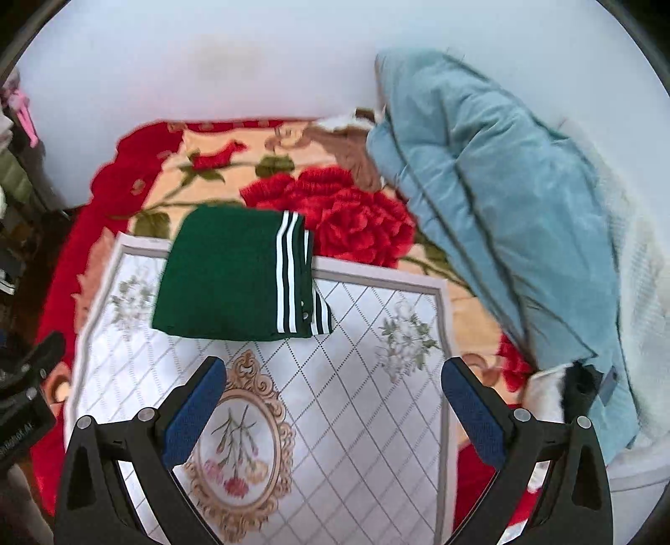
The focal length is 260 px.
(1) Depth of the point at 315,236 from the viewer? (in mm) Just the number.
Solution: 606
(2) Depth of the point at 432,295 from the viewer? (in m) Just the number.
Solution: 0.618
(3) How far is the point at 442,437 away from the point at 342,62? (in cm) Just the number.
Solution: 109.7
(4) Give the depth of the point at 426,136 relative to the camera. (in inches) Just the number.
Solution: 22.4
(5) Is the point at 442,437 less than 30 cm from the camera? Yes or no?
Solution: No
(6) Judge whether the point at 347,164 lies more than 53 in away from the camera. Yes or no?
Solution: No
